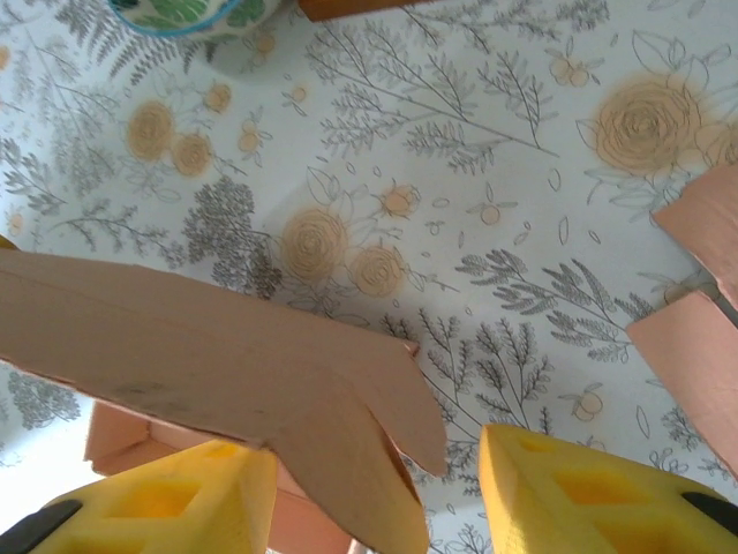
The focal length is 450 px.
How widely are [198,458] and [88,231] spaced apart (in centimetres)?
30.0

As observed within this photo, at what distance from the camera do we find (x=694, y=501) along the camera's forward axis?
61 millimetres

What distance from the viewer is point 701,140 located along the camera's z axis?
0.195 meters

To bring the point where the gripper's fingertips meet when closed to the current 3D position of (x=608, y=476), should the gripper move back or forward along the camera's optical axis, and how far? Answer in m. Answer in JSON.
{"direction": "back", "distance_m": 0.023}

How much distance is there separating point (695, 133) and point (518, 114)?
0.076 metres

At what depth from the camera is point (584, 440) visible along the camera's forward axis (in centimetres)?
20.4

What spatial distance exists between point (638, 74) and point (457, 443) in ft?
0.636

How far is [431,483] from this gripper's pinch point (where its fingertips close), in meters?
0.152

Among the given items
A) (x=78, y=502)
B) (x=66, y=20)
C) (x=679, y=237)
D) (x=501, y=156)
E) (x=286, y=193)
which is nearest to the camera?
(x=78, y=502)

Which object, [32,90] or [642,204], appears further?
[32,90]

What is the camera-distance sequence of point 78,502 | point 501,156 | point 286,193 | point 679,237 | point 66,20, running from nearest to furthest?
point 78,502
point 679,237
point 501,156
point 286,193
point 66,20

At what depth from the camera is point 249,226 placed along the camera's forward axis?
10.63 inches

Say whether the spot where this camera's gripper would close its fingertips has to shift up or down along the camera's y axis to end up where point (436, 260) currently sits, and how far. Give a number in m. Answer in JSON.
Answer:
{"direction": "up", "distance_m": 0.044}

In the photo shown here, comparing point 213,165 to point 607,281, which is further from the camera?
point 213,165

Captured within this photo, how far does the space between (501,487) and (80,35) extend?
0.405m

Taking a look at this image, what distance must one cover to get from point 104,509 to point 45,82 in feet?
1.281

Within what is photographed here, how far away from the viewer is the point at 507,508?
7.6cm

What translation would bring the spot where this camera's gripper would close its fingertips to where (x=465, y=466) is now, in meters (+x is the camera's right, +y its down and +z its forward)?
(0.045, 0.058, 0.128)

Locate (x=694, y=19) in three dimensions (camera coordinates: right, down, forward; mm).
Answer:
(143, -114, 198)

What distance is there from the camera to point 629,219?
0.664 ft

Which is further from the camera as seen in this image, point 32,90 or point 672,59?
point 32,90

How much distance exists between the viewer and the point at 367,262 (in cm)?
24.4

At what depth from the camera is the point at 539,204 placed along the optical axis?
8.50 inches

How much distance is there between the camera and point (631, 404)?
199 mm

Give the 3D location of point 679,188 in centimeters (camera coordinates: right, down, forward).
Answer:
(13.6, -3.9, 19.6)

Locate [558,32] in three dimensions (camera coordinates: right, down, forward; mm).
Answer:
(90, -118, 216)

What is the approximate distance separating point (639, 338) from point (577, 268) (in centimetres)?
4.0
